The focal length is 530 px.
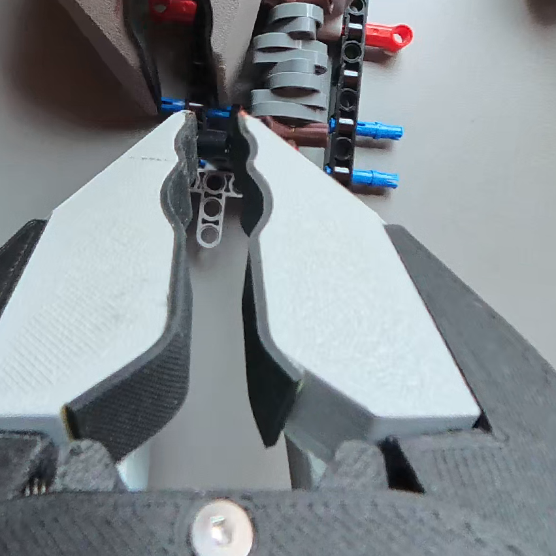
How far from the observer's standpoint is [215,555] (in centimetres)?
5.9

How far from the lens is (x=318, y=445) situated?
7.9 centimetres

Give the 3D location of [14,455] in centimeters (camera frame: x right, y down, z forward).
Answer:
(-3.0, 1.9, 6.2)

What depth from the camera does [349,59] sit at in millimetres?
160

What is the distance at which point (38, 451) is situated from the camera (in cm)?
6.3

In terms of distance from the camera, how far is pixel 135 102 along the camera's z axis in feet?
0.536

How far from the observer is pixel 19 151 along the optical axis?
15.9cm

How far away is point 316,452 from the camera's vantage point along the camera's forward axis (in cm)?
8.3

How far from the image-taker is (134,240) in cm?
8.9

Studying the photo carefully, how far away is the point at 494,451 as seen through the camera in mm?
70
